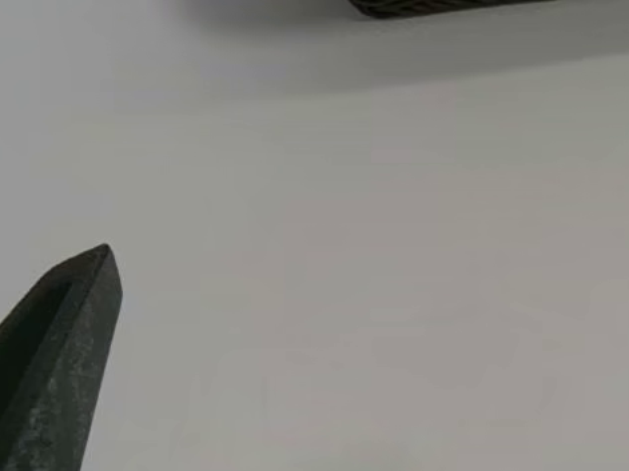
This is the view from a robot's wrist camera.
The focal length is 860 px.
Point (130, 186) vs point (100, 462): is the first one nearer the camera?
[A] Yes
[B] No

[B] No

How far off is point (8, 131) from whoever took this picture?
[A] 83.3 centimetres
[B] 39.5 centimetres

[B] 39.5 centimetres

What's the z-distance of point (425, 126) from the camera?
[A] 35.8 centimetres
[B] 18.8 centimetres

[A] 35.8 centimetres

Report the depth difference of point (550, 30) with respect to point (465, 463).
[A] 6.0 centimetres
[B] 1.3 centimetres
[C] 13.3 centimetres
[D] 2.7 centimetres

[C] 13.3 centimetres

